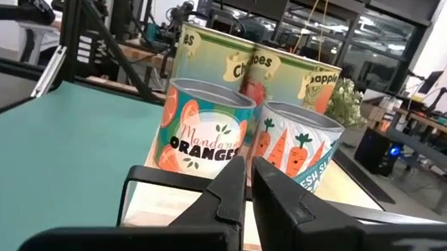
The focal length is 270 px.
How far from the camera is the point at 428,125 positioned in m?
3.35

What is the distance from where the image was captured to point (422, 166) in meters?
3.45

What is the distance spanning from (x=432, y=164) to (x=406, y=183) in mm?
443

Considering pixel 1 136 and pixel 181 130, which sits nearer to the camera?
pixel 181 130

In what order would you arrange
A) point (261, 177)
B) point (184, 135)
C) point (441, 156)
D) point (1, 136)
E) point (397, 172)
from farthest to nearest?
point (397, 172) → point (441, 156) → point (1, 136) → point (184, 135) → point (261, 177)

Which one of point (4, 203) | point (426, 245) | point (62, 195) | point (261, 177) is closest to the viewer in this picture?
point (426, 245)

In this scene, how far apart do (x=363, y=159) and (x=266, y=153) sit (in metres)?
3.84

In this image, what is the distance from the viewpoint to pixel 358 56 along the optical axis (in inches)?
178.32

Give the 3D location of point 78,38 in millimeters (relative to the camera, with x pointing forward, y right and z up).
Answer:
(698, -371, 221)

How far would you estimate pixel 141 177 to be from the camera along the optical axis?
0.15m

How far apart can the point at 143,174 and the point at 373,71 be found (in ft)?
16.83

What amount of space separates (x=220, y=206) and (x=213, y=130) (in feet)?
0.36

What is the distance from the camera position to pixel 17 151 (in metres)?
0.35

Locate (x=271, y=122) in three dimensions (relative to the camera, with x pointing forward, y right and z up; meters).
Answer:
(0.203, 0.036, 0.002)

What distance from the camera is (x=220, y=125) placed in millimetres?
176

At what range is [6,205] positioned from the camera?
0.27 metres

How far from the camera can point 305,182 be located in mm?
207

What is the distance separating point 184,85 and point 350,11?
471.5 cm

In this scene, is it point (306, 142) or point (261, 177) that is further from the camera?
point (306, 142)

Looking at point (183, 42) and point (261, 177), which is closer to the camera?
point (261, 177)

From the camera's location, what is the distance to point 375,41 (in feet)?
14.59

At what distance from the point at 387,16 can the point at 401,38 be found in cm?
43.1

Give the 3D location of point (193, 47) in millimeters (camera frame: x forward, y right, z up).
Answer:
(236, -26, 67)
